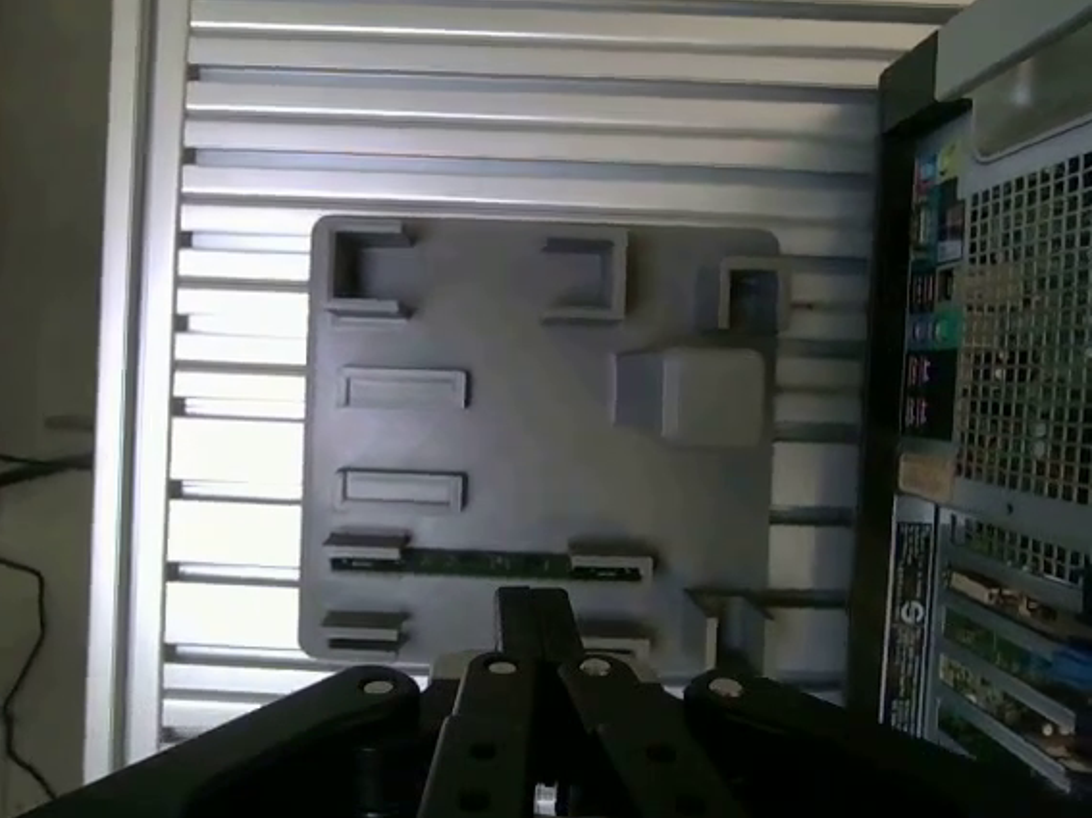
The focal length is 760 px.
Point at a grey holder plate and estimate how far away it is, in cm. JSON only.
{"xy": [542, 393], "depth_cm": 34.9}
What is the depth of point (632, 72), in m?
0.357
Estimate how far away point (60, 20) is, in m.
1.214
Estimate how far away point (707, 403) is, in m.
0.212
